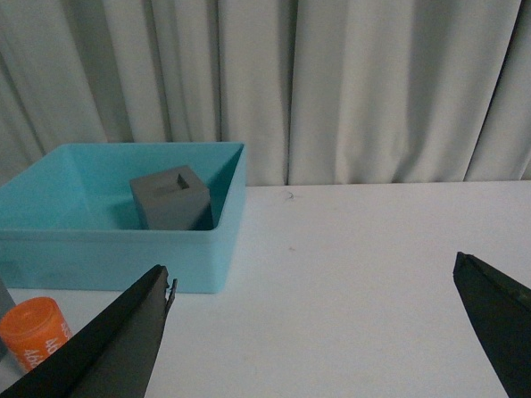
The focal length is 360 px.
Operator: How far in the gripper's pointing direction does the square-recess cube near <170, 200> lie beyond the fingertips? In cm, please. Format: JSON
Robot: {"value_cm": 32.4}
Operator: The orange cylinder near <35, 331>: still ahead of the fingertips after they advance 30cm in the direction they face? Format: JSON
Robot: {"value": false}
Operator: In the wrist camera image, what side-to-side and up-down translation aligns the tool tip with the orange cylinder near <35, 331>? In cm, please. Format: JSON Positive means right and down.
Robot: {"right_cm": -20.9, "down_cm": 18.9}
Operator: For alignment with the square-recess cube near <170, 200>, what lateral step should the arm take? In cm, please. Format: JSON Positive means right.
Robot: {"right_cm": -13.8}
